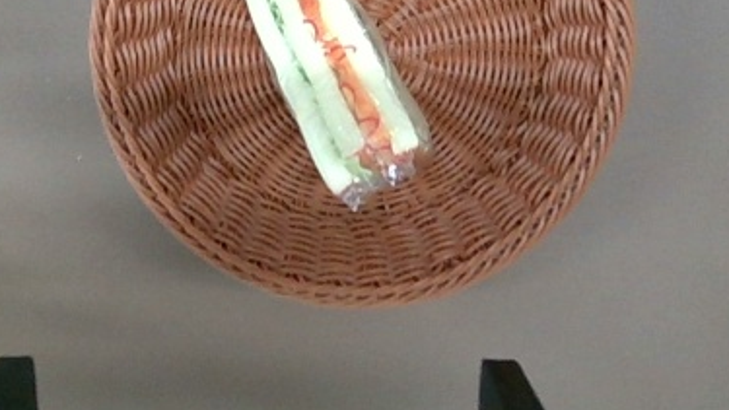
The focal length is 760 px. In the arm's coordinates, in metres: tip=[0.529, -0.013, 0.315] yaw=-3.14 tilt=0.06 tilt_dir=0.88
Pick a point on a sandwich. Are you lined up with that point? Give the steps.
Sandwich: at (335, 84)
Spot straight below the gripper: (307, 153)
Gap right in the picture ≈ 0.013 m
Gap up in the picture ≈ 0.030 m
Picture right, in the arm's axes = (cos(yaw), sin(yaw)) = (cos(-3.14), sin(-3.14)) = (-1.000, -0.002)
Picture up, in the arm's axes = (-sin(yaw), cos(yaw)) = (0.002, -1.000)
Move = gap right × picture right + gap up × picture up = 0.013 × (-1.000, -0.002) + 0.030 × (0.002, -1.000) = (-0.013, -0.030) m
New position = tip + move = (0.529, -0.013) + (-0.013, -0.030) = (0.516, -0.043) m
Length of the move = √((-0.013)² + (-0.030)²) = 0.033 m
Lined up (within 0.02 m)? 0.033 ≥ 0.02, so no
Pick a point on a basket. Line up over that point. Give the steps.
Basket: at (181, 179)
Spot straight below the gripper: (307, 153)
Gap right in the picture ≈ -0.079 m
Gap up in the picture ≈ -0.036 m
Picture right, in the arm's axes = (cos(yaw), sin(yaw)) = (cos(-3.14), sin(-3.14)) = (-1.000, -0.002)
Picture up, in the arm's axes = (-sin(yaw), cos(yaw)) = (0.002, -1.000)
Move = gap right × picture right + gap up × picture up = -0.079 × (-1.000, -0.002) + (-0.036) × (0.002, -1.000) = (0.079, 0.036) m
New position = tip + move = (0.529, -0.013) + (0.079, 0.036) = (0.608, 0.023) m
Length of the move = √(0.079² + 0.036²) = 0.087 m
Lined up already (within 0.02 m)? 0.087 ≥ 0.02, so no
